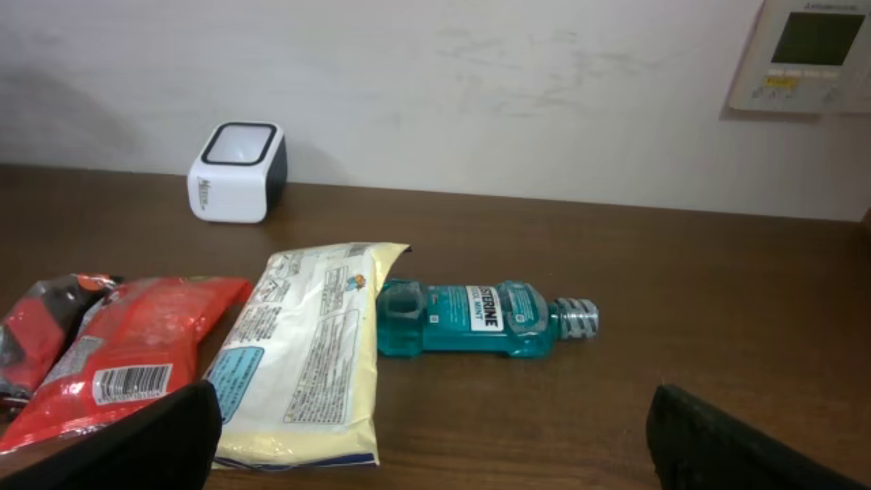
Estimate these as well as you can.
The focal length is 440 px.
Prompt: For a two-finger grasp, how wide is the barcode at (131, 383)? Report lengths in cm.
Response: Around 2.1 cm.

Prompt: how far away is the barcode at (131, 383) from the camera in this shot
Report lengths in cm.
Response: Around 26.5 cm.

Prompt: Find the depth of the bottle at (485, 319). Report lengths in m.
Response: Around 0.334 m.

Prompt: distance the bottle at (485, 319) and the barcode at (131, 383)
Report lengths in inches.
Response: Around 9.2 in.

